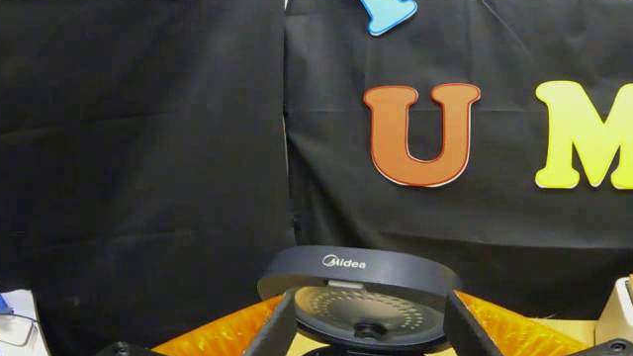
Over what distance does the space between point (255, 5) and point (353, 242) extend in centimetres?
88.9

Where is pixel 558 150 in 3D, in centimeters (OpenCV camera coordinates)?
(55.5, -6.7, 57.3)

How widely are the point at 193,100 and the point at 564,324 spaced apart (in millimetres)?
1131

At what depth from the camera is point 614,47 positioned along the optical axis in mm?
434

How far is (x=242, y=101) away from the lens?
2.876ft

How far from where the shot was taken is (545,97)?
0.572 m

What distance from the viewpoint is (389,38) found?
0.790m

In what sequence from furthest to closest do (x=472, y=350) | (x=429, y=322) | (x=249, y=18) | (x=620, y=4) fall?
(x=249, y=18)
(x=620, y=4)
(x=429, y=322)
(x=472, y=350)

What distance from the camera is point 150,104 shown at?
721 mm

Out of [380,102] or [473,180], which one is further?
[380,102]

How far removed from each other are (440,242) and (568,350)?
732 mm

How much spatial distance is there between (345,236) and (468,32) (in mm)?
750

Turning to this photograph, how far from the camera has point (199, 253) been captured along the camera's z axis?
0.838 m

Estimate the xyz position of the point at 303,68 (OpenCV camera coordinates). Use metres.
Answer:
(-0.051, -0.377, 0.917)

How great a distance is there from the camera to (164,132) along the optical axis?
2.480 feet

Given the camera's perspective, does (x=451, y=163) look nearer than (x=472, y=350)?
No

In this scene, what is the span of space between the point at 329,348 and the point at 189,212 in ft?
1.888

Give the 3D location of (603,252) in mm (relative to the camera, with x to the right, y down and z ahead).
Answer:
(680, 227, 510)

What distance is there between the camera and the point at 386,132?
0.821m

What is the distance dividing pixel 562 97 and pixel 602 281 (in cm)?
55.3

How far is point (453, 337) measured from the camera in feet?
0.392

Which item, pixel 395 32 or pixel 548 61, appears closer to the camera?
pixel 548 61

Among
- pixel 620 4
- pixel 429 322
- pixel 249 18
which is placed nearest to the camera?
pixel 429 322
